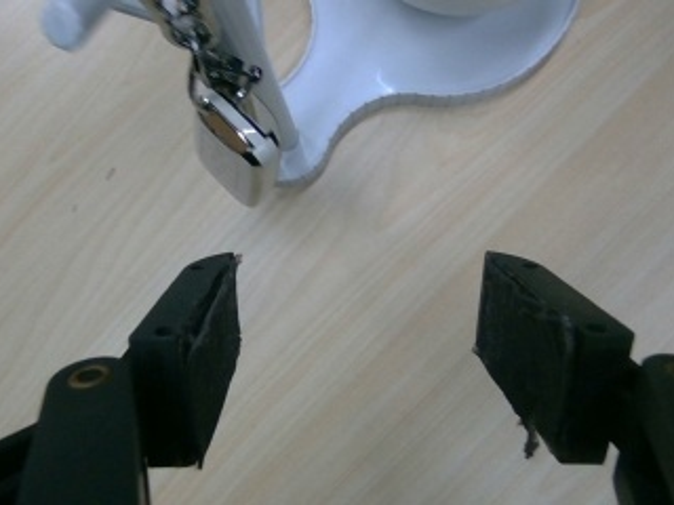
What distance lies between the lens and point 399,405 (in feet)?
0.909

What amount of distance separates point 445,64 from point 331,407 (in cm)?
22.1

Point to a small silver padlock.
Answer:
(230, 148)

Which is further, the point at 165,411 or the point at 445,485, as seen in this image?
the point at 445,485

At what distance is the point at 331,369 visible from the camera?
0.281 metres

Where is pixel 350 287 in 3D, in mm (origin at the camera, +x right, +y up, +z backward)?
(8, -22, -285)

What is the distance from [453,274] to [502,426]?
0.308 ft

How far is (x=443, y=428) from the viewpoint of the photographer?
27.5cm

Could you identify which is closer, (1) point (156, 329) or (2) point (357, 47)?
(1) point (156, 329)

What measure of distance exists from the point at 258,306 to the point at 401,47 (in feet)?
0.602

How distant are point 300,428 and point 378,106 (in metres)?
0.206

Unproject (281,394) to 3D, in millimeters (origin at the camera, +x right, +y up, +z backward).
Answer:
(-35, -88, -281)

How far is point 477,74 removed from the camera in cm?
27.8

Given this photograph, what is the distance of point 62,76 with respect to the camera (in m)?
0.308

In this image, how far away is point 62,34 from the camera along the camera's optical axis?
73 mm

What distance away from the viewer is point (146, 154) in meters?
0.300

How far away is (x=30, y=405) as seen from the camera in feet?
0.950
